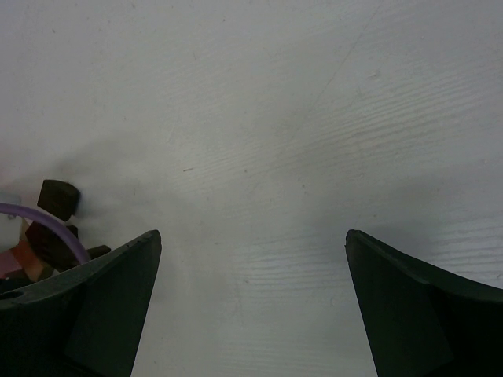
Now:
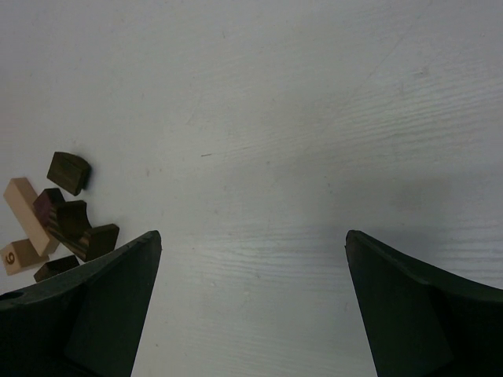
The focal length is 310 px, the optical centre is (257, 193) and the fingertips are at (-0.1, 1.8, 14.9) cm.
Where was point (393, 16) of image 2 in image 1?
[344, 28]
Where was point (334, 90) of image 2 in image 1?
[299, 98]
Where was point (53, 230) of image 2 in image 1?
[46, 257]
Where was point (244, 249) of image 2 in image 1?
[230, 256]
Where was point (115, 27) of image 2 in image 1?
[95, 58]
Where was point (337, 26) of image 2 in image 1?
[296, 40]
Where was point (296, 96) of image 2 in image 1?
[266, 106]
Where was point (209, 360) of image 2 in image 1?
[207, 370]
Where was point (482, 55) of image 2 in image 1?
[425, 55]
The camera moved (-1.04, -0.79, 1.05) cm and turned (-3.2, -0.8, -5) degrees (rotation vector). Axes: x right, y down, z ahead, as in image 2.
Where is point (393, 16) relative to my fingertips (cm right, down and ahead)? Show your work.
Match in image 1: (344, 28)
Lens distortion: small
Corrected for the turn = (344, 28) rotated by (3.2, 0.8, 5) degrees = (367, 13)
Parallax in x = 367 - 393 = -26 px
Pixels from centre = 367 - 257 = 110 px
Depth = (focal length · move right - pixels from centre · move ahead) / parallax = (310 · (-1.04) - 110 · 1.05) / (-26) = (-322.4 - 115.5) / (-26) = -437.9 / (-26) = 16.8 cm
Right of the camera ≈ 7.5 cm
Down from the camera ≈ -9.7 cm
From the fingertips = (right, down, depth) - fingertips = (7.5, -9.7, 16.8) - (-0.1, 1.8, 14.9) = (7.6, -11.5, 1.9) cm
Between the fingers? no
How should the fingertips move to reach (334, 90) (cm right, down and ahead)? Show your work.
Match in image 1: (299, 98)
Lens distortion: small
Corrected for the turn = (299, 98) rotated by (3.2, 0.8, 5) degrees = (313, 83)
Parallax in x = 313 - 334 = -21 px
Pixels from centre = 313 - 257 = 56 px
Depth = (focal length · move right - pixels from centre · move ahead) / parallax = (310 · (-1.04) - 56 · 1.05) / (-21) = (-322.4 - 58.8) / (-21) = -381.2 / (-21) = 18.2 cm
Right of the camera = (x - centre x) · depth / focal length = (334 - 257) · 18.2 / 310 = 4.5 cm
Down from the camera = (y - centre y) · depth / focal length = (90 - 193) · 18.2 / 310 = -6.0 cm
From the fingertips = (right, down, depth) - fingertips = (4.5, -6.0, 18.2) - (-0.1, 1.8, 14.9) = (4.6, -7.8, 3.3) cm
Between the fingers? no
